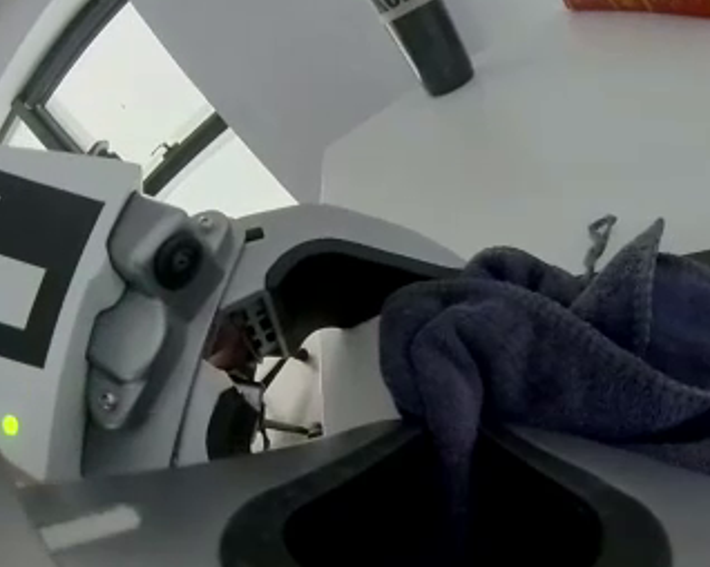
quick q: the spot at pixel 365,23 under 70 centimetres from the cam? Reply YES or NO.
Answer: NO.
